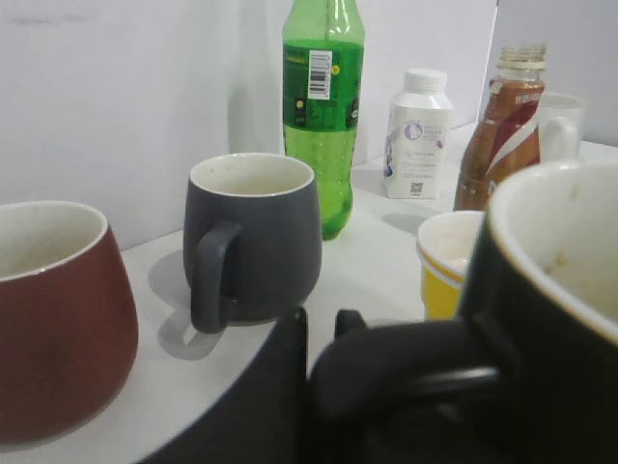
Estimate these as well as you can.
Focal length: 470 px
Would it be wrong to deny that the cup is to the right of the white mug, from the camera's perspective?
no
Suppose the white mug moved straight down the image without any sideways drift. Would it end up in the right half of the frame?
yes
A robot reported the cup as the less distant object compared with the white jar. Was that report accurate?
yes
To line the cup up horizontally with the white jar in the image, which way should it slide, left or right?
right
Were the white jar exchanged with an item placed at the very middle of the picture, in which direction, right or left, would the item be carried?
right
